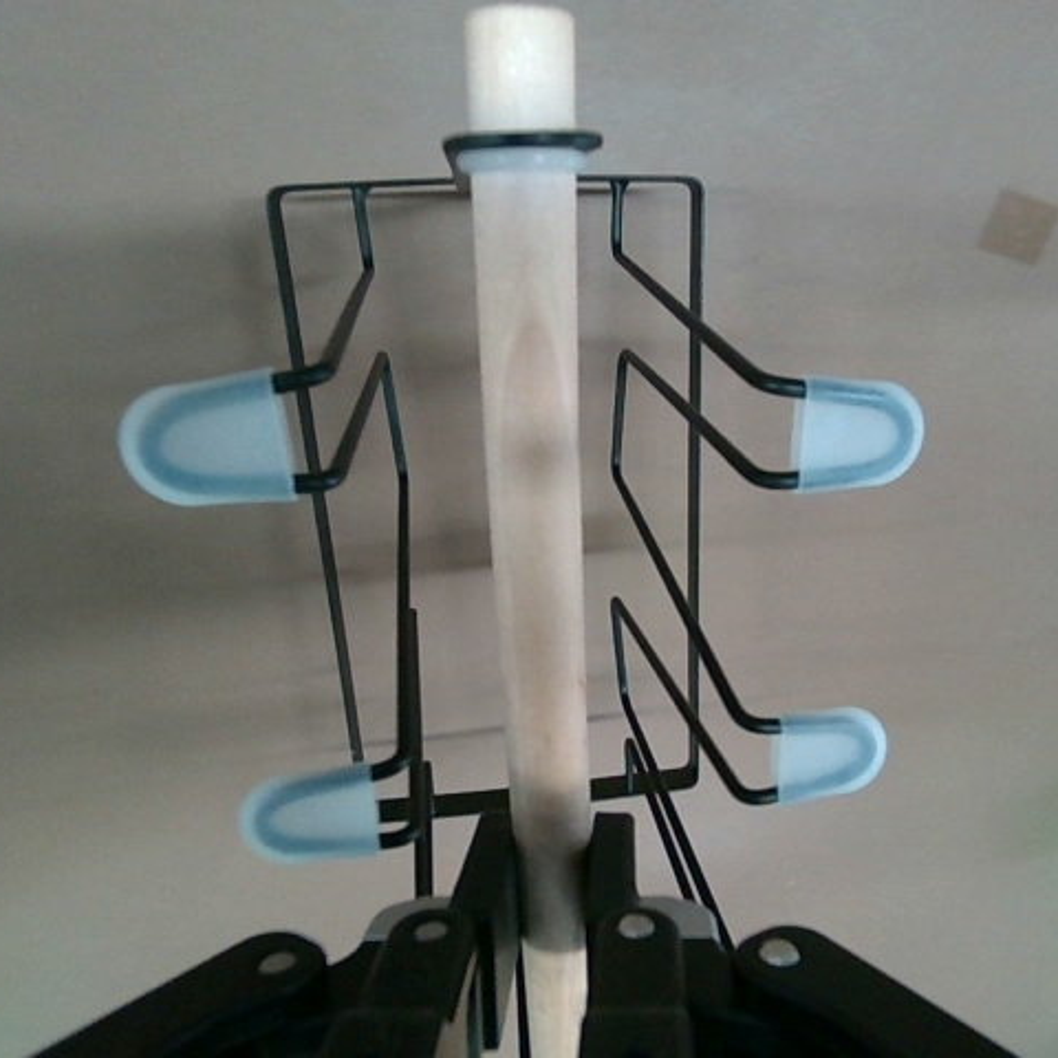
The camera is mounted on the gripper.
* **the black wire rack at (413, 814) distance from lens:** 188 mm
